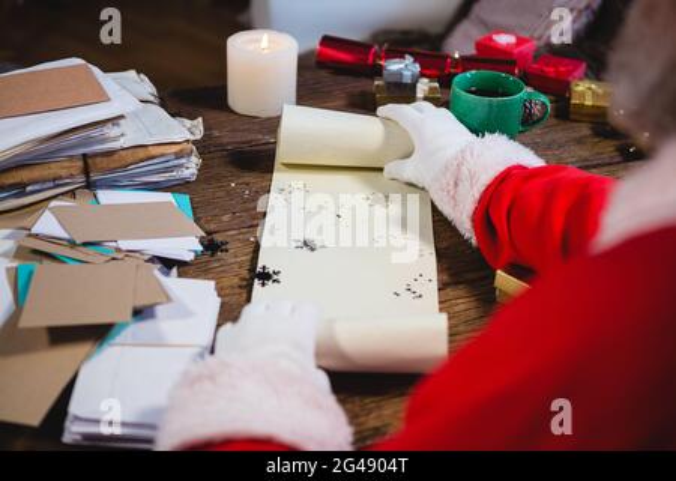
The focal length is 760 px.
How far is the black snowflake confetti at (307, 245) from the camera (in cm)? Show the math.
Endpoints: (296, 242), (324, 247)
Real span ~ 3.9 cm
Apparent span = sqrt((324 - 296)**2 + (247 - 242)**2) = 28 px
Distance = focal length * real span / apparent span = 760 * 3.9 / 28 = 105.9 cm
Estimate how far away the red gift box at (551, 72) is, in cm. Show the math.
Endpoints: (524, 74), (585, 74)
Real span ~ 11.9 cm
Apparent span = 585 - 524 = 61 px
Distance = focal length * real span / apparent span = 760 * 11.9 / 61 = 148.3 cm
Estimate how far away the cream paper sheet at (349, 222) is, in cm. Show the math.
Endpoints: (345, 111), (345, 372)
Real span ~ 35.8 cm
Apparent span = 372 - 111 = 261 px
Distance = focal length * real span / apparent span = 760 * 35.8 / 261 = 104.2 cm
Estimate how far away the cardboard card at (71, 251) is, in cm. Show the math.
Endpoints: (20, 240), (110, 260)
Real span ~ 11.6 cm
Apparent span = sqrt((110 - 20)**2 + (260 - 240)**2) = 92 px
Distance = focal length * real span / apparent span = 760 * 11.6 / 92 = 95.8 cm
